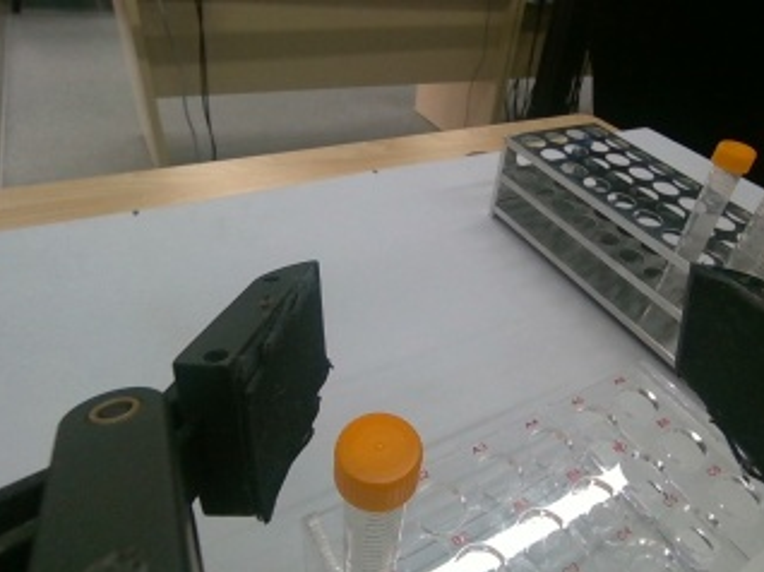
Need depth of the orange cap at (375, 472) from the camera. In centimetres, please.
11.7 cm.
Wider than 0.8 cm? I mean the orange cap at (375, 472).
Yes.
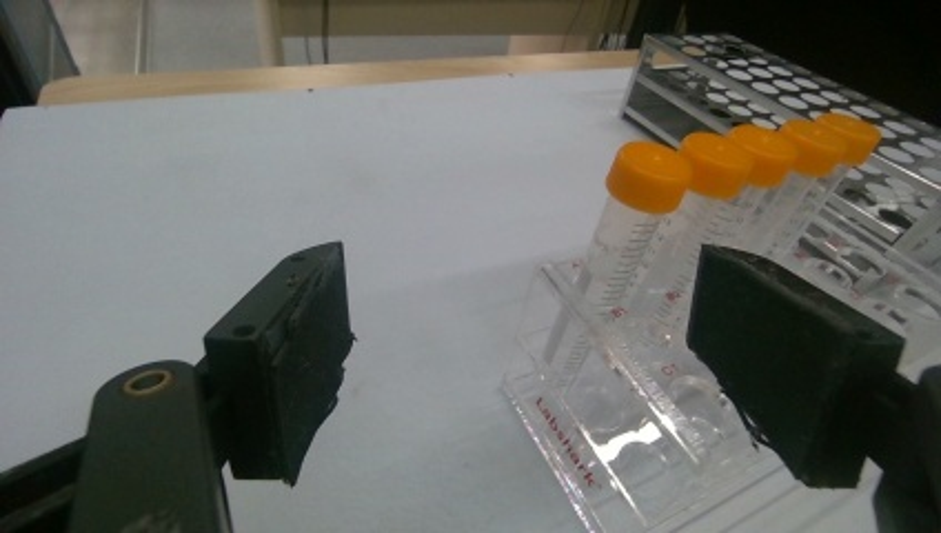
Need depth of the orange cap at (649, 176) from the camera. In centimetres, please.
12.4 cm.
